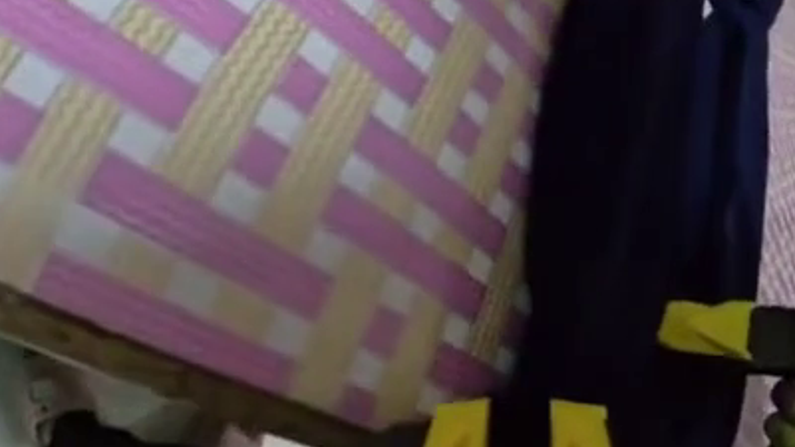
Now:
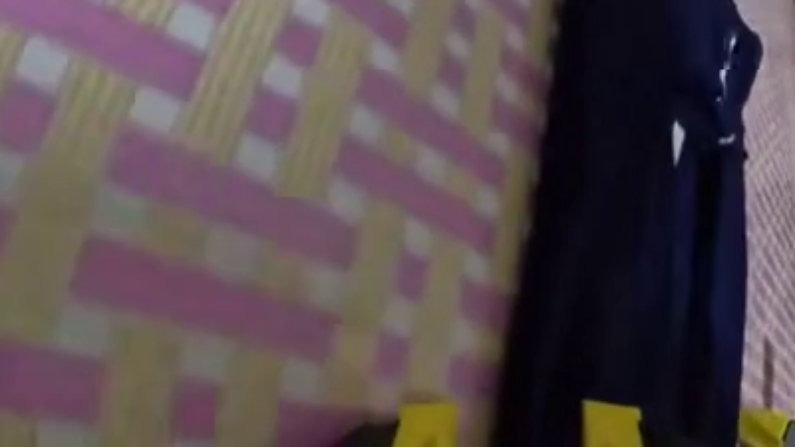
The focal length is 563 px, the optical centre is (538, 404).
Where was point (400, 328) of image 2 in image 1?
out of view
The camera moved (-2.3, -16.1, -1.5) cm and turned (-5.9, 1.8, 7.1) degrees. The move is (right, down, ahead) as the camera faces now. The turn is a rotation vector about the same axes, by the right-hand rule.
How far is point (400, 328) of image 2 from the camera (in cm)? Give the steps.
In image 1: out of view, so can't triangulate
Depth: about 16.3 cm
